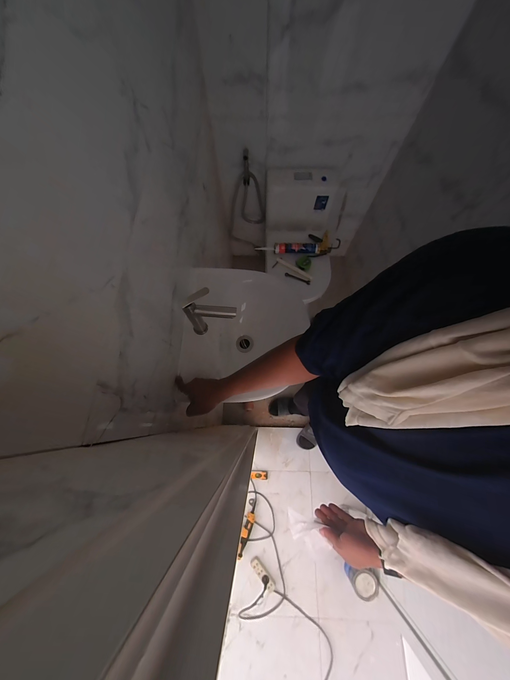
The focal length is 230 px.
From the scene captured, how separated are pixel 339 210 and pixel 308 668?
2.48 m

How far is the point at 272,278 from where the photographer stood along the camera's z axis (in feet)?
2.49

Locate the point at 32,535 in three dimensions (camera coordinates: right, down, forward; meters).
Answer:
(-0.074, 0.065, 0.078)

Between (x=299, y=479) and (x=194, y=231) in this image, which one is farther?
(x=194, y=231)

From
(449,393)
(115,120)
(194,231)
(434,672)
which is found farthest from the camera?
(194,231)

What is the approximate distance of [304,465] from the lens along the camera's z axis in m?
1.36

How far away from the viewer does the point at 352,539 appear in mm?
481

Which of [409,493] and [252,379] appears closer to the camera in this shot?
[409,493]

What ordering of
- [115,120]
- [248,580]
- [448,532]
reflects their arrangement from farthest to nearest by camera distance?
[248,580] → [115,120] → [448,532]

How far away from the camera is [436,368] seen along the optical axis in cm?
18.7

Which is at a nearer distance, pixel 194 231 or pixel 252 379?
pixel 252 379

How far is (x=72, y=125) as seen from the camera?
354 millimetres

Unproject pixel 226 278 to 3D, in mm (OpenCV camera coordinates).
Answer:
(-89, -195, 740)

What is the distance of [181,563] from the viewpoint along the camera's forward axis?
76 mm

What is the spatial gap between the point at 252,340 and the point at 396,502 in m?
0.62

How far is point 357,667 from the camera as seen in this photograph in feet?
3.75

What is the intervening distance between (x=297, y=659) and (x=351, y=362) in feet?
5.95

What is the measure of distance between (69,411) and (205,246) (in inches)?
65.02

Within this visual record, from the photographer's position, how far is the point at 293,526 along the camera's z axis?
0.59 m

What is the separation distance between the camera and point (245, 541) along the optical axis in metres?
1.23

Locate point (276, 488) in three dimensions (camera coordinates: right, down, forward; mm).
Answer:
(120, 846, 1336)

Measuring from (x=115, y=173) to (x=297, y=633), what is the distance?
2.03 m

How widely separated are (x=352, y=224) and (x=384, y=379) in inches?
65.97
